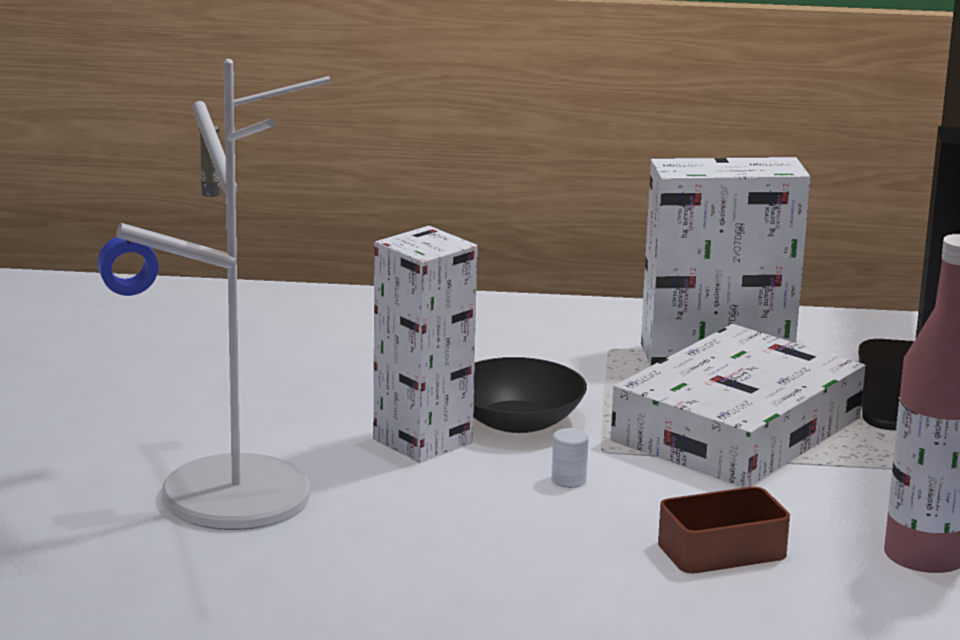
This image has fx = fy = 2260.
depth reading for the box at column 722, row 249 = 2.37 meters
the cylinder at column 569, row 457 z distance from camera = 2.13 meters
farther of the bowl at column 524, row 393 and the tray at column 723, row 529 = The bowl
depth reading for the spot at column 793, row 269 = 2.39 meters
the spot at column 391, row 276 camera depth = 2.15 meters
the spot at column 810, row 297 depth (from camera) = 2.75 meters
